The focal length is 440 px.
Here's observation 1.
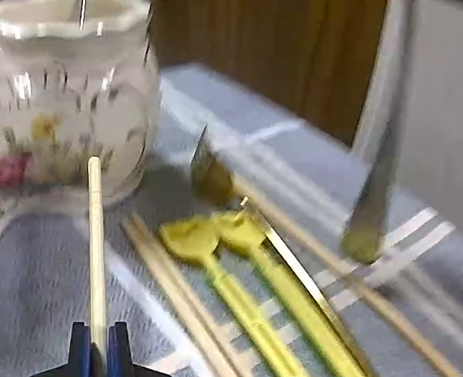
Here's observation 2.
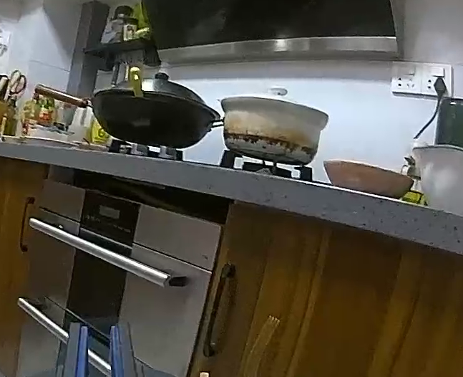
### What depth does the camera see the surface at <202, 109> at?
It's roughly 1165 mm from the lens.

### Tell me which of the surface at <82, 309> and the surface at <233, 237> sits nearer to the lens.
The surface at <233, 237> is the nearer one.

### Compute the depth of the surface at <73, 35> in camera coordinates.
1886 mm.

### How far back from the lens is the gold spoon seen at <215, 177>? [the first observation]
Around 240 mm.

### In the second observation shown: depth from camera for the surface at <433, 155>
That's 596 mm.

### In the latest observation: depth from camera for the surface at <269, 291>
623 mm or so.

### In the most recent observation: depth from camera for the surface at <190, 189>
Close to 769 mm.

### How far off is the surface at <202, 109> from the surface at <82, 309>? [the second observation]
It comes to 598 mm.

